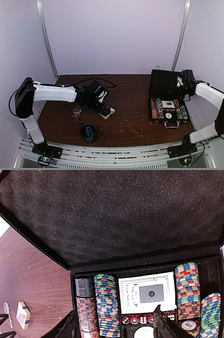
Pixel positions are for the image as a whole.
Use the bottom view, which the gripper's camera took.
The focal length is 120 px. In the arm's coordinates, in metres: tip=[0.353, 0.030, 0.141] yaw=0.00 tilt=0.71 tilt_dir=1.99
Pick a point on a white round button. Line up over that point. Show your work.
White round button: pixel (145, 332)
Where the gripper would land: (135, 299)
Error right in the image ≈ 0.015 m
Error up in the image ≈ -0.073 m
Image right, in the arm's axes = (cos(yaw), sin(yaw)) = (cos(0.00), sin(0.00)) = (1.000, 0.000)
Image up, in the arm's axes = (-sin(yaw), cos(yaw)) = (0.000, 1.000)
Move = error right · image right + error up · image up = 0.015 · (1.000, 0.000) + (-0.073) · (0.000, 1.000) = (0.015, -0.073) m
Target = tip + move = (0.353, 0.030) + (0.015, -0.073) = (0.368, -0.043) m
Length of the move = √(0.015² + (-0.073)²) = 0.075 m
Lined up before moving (within 0.02 m)? 0.075 ≥ 0.02, so no
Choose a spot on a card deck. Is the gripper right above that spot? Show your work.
Card deck: pixel (147, 292)
Where the gripper would land: (135, 299)
Error right in the image ≈ 0.019 m
Error up in the image ≈ 0.010 m
Image right, in the arm's axes = (cos(yaw), sin(yaw)) = (cos(0.00), sin(0.00)) = (1.000, 0.000)
Image up, in the arm's axes = (-sin(yaw), cos(yaw)) = (0.000, 1.000)
Move = error right · image right + error up · image up = 0.019 · (1.000, 0.000) + 0.010 · (0.000, 1.000) = (0.019, 0.010) m
Target = tip + move = (0.353, 0.030) + (0.019, 0.010) = (0.372, 0.040) m
Length of the move = √(0.019² + 0.010²) = 0.021 m
Lined up (within 0.02 m)? 0.021 ≥ 0.02, so no
